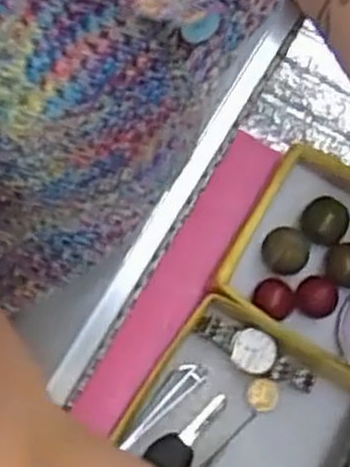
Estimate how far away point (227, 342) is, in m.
0.469
